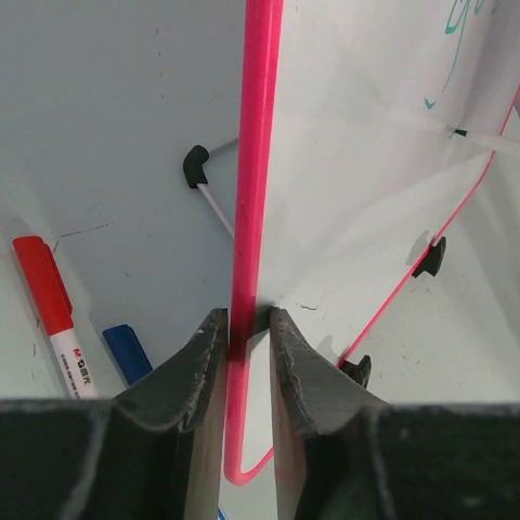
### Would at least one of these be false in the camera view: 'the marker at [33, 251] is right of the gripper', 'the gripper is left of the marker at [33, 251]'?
Yes.

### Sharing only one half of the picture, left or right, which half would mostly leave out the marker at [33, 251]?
Right.

